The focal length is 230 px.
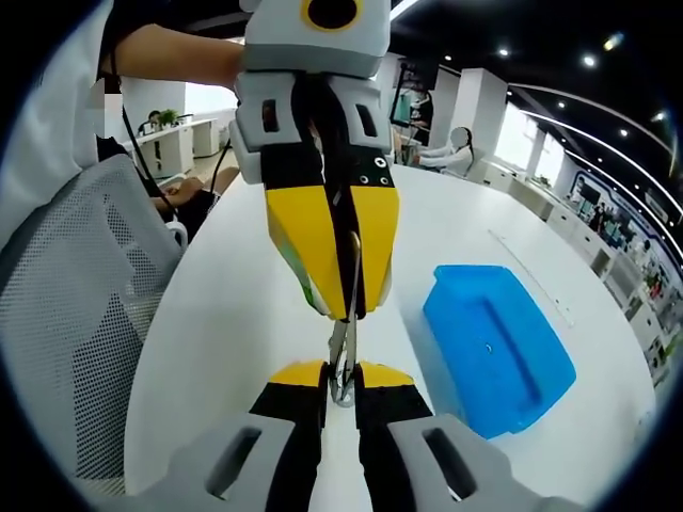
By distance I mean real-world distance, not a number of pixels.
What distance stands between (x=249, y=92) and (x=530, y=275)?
1.605ft

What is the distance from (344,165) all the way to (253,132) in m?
0.04

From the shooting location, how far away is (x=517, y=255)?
0.37 meters

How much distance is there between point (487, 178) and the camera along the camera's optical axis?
3038mm

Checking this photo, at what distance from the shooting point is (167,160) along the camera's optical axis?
2.30m

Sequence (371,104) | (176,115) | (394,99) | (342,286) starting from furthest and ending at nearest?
(176,115)
(394,99)
(371,104)
(342,286)

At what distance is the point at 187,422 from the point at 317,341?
131mm

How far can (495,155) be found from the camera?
355.1cm

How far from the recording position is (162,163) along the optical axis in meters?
2.31

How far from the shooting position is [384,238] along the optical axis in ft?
0.27

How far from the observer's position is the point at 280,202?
0.07 m

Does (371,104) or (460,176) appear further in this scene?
(460,176)

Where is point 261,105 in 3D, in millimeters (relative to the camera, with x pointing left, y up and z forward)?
(37, 71, 80)

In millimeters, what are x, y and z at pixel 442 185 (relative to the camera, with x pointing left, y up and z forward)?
(-326, 252, 666)

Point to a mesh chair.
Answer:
[64,308]

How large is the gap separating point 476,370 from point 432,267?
0.570ft

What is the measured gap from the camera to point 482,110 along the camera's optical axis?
9.234ft

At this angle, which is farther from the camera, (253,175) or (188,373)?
(188,373)
